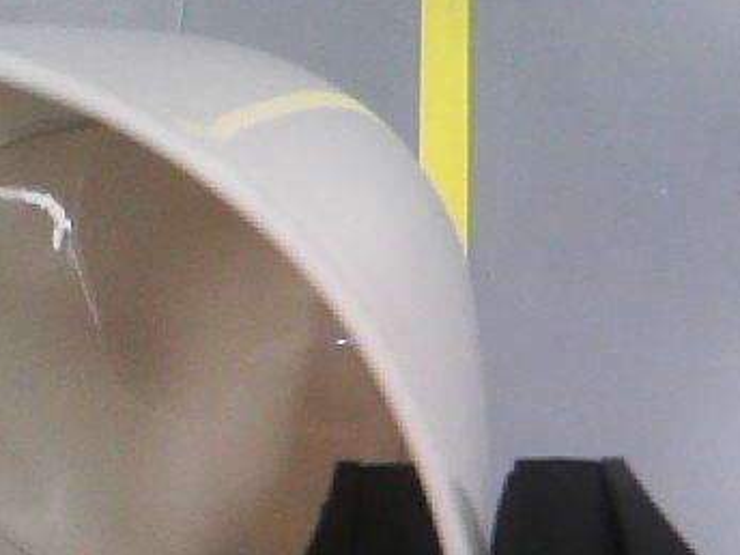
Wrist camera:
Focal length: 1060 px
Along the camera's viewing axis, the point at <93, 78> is 9.4 cm out.
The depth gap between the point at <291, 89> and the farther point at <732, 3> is 109.6 cm.
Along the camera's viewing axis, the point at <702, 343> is 113.7 cm out.
